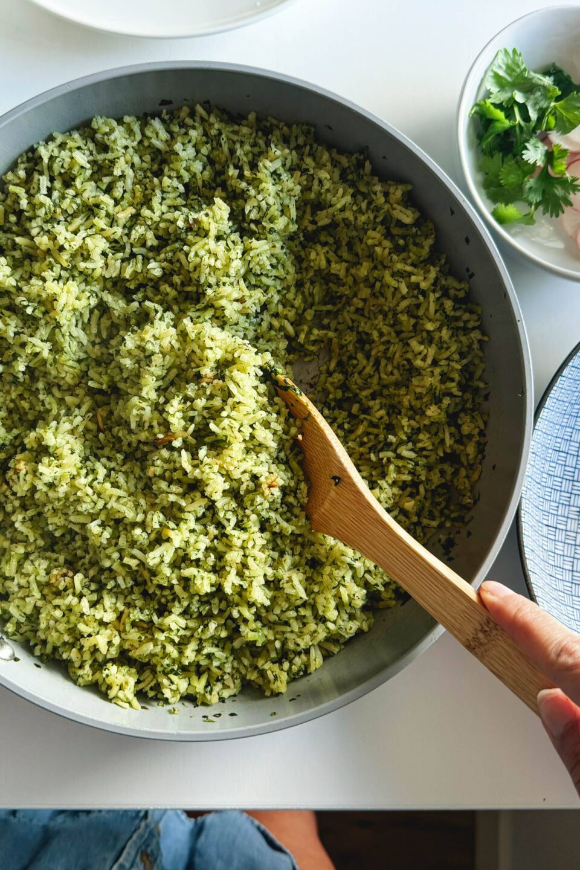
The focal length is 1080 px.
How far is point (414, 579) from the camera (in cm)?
45.8
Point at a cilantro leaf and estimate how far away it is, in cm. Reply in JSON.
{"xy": [518, 83], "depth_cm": 50.1}
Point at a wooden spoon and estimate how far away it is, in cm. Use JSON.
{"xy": [398, 549], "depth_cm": 46.1}
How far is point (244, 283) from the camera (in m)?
0.495
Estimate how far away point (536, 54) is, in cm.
51.1
